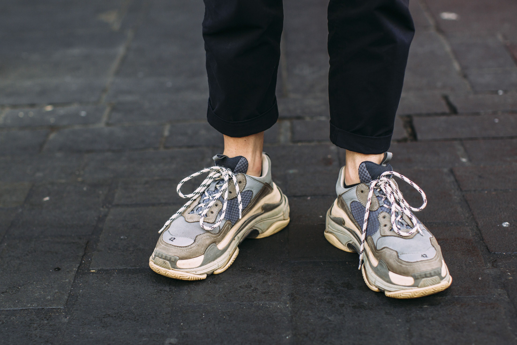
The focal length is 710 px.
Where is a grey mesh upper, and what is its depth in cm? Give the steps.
Pixel: (232, 210)
Opposite edges: (169, 243), (268, 157)
Apparent size = sqrt((268 - 169)**2 + (243 - 157)**2) = 131 px
Real size ~ 25.9 cm
Depth = focal length * real size / apparent size = 710 * 25.9 / 131 = 140.4 cm
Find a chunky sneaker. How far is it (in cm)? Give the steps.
Pixel: (385, 234)
Opposite edges: (341, 168), (426, 295)
Apparent size = sqrt((426 - 341)**2 + (295 - 168)**2) = 153 px
Real size ~ 28.4 cm
Depth = focal length * real size / apparent size = 710 * 28.4 / 153 = 131.8 cm
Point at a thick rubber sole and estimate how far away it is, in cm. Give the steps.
Pixel: (232, 249)
Opposite edges: (165, 276), (288, 212)
Apparent size = sqrt((288 - 165)**2 + (276 - 212)**2) = 139 px
Real size ~ 27.3 cm
Depth = focal length * real size / apparent size = 710 * 27.3 / 139 = 139.4 cm
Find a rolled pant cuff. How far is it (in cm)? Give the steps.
Pixel: (244, 124)
Opposite edges: (210, 125), (277, 119)
Apparent size = sqrt((277 - 210)**2 + (125 - 119)**2) = 67 px
Real size ~ 13.2 cm
Depth = focal length * real size / apparent size = 710 * 13.2 / 67 = 139.9 cm
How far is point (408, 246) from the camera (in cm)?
127.7
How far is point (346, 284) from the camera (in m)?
1.32
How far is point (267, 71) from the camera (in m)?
1.34
